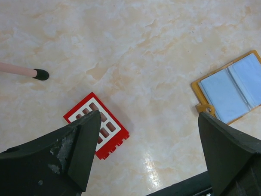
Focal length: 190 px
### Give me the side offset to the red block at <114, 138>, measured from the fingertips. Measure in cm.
Approximately 5.6 centimetres to the left.

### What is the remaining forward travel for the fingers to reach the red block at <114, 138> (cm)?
About 6.0 centimetres along the axis.

